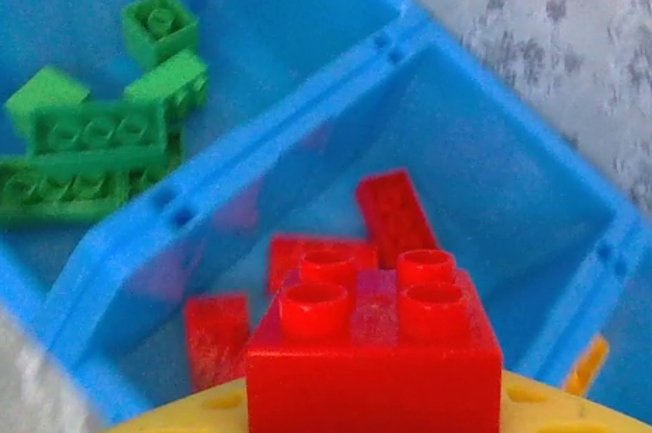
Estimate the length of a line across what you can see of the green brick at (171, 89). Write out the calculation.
Real span ≈ 3.1 cm
Edges: (156, 67), (187, 112)
Apparent span = sqrt((187 - 156)^2 + (112 - 67)^2) = 55 px
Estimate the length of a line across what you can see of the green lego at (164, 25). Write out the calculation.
Real span ≈ 4.5 cm
Edges: (125, 42), (193, 14)
Apparent span = sqrt((193 - 125)^2 + (42 - 14)^2) = 74 px
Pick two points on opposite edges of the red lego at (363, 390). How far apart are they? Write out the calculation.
Real span ≈ 2.9 cm
Edges: (248, 390), (500, 390)
Apparent span = 500 - 248 = 252 px
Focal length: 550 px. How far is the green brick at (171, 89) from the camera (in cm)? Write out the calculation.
Depth = focal length * real span / apparent span = 550 * 3.1 / 55 = 31.0 cm
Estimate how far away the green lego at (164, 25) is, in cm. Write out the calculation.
Depth = focal length * real span / apparent span = 550 * 4.5 / 74 = 33.4 cm
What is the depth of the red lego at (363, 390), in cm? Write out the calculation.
Depth = focal length * real span / apparent span = 550 * 2.9 / 252 = 6.3 cm
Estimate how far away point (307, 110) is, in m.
0.25
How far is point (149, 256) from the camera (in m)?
0.20
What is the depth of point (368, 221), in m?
0.34
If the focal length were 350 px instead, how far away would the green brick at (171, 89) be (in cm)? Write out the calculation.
Depth = focal length * real span / apparent span = 350 * 3.1 / 55 = 19.7 cm
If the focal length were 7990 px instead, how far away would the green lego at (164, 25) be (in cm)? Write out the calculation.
Depth = focal length * real span / apparent span = 7990 * 4.5 / 74 = 485.9 cm
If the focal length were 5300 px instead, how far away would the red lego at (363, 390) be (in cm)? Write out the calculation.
Depth = focal length * real span / apparent span = 5300 * 2.9 / 252 = 61.0 cm
